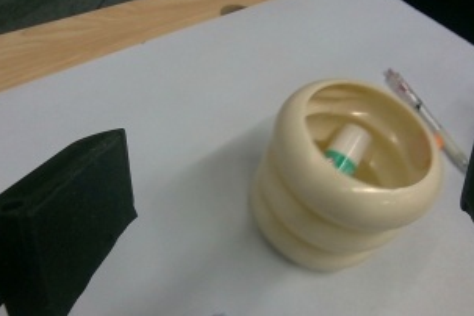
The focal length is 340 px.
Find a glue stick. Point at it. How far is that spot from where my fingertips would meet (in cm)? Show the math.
Where the fingertips would meet: pixel (293, 152), depth ≈ 11.4 cm
Glue stick: pixel (348, 146), depth ≈ 24.4 cm
Forward = object depth - fingertip depth = 24.4 - 11.4 = 13.0 cm
Right of the fingertips ≈ 5.0 cm
Down from the fingertips ≈ 0.4 cm
Straight-line distance = sqrt(forward^2 + right^2 + down^2) = sqrt(13.0^2 + 5.0^2 + 0.4^2) = 13.9 cm
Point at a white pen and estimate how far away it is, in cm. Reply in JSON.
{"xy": [449, 147], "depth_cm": 33.8}
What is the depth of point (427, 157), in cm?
20.1
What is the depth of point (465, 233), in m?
0.287
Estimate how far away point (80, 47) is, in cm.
35.2
